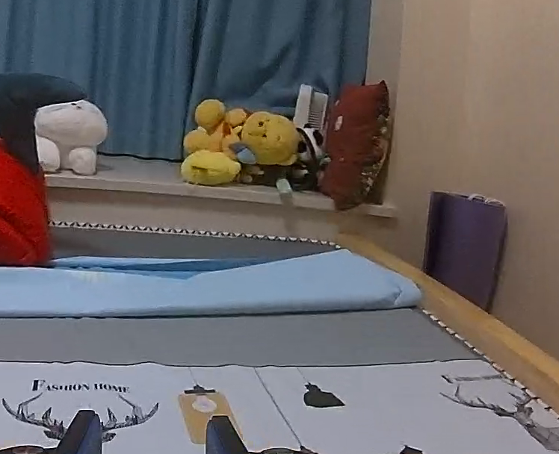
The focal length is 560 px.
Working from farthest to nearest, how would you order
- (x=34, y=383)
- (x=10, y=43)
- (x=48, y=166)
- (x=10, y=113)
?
1. (x=10, y=43)
2. (x=48, y=166)
3. (x=10, y=113)
4. (x=34, y=383)

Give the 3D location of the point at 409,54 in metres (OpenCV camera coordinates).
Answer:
(0.401, -0.515, 1.595)

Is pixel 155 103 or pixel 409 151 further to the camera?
pixel 155 103

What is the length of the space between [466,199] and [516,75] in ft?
1.296

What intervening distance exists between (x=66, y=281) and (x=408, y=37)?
1206mm

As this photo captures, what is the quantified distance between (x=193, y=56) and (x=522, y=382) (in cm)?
173.7

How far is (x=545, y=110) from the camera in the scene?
133.6 centimetres

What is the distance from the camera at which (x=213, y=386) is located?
0.701 metres

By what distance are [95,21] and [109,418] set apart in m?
1.798

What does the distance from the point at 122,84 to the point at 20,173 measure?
1098 mm

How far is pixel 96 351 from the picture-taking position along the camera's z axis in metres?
0.747

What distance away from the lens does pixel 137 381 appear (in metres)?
0.678

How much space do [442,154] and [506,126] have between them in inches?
9.69

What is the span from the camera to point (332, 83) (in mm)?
2211

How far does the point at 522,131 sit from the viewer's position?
4.648 ft

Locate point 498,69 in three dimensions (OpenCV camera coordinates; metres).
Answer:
(0.656, -0.466, 1.514)

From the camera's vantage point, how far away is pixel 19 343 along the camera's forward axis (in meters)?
0.728

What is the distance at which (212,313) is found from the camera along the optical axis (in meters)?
0.965

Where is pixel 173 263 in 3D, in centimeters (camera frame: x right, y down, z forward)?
(-22.4, 7.8, 117.6)

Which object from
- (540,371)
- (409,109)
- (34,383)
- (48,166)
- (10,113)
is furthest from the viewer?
(409,109)

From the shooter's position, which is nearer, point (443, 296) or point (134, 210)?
point (443, 296)

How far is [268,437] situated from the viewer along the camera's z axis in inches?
23.62

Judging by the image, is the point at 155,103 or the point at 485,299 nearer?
the point at 485,299
